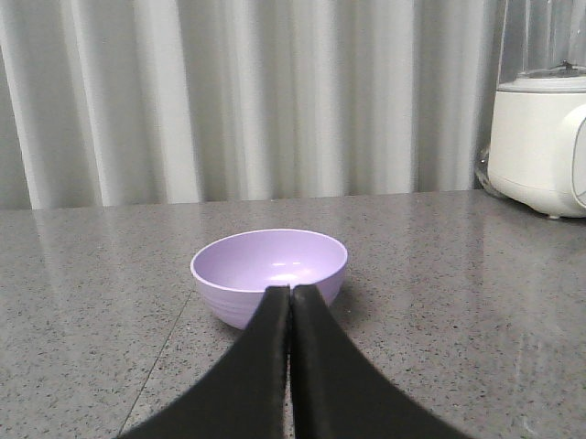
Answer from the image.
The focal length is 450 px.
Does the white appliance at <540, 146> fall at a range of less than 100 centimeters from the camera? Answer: yes
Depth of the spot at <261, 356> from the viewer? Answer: around 8.2 centimeters
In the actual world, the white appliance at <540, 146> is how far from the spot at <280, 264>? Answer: around 37.4 centimeters
